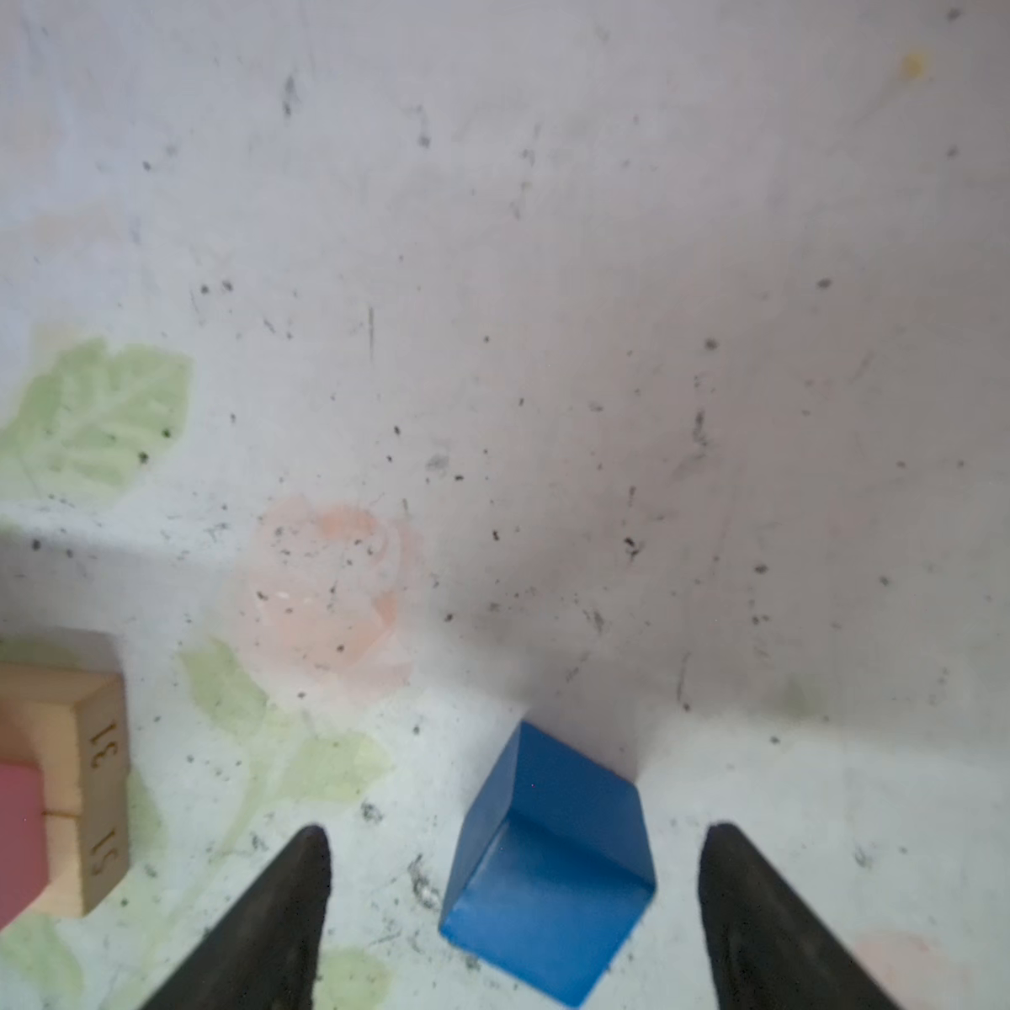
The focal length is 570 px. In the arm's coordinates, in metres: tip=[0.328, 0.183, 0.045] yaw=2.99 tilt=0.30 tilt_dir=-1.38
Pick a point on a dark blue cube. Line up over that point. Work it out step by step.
Dark blue cube: at (551, 881)
Where the gripper would land: (513, 831)
Offset right in the image: about 0.007 m
Offset up in the image: about -0.009 m
Image right, in the arm's axes = (cos(yaw), sin(yaw)) = (cos(2.99), sin(2.99)) = (-0.989, 0.151)
Image up, in the arm's axes = (-sin(yaw), cos(yaw)) = (-0.151, -0.989)
Move = offset right * image right + offset up * image up = 0.007 * (-0.989, 0.151) + (-0.009) * (-0.151, -0.989) = (-0.006, 0.010) m
Target = tip + move = (0.328, 0.183) + (-0.006, 0.010) = (0.322, 0.193) m
Distance to move = sqrt((-0.006)^2 + 0.010^2) = 0.012 m
Lined up before moving (within 0.02 m)? 0.012 < 0.02, so yes
